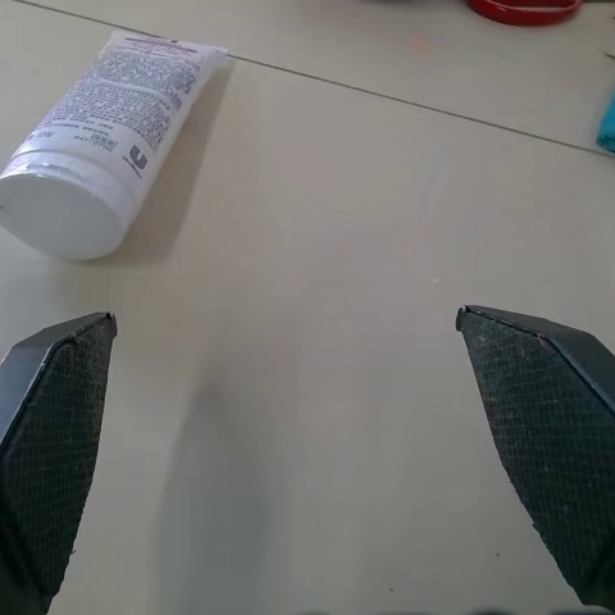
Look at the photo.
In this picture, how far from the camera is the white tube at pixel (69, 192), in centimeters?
15
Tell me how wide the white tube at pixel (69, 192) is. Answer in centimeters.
4
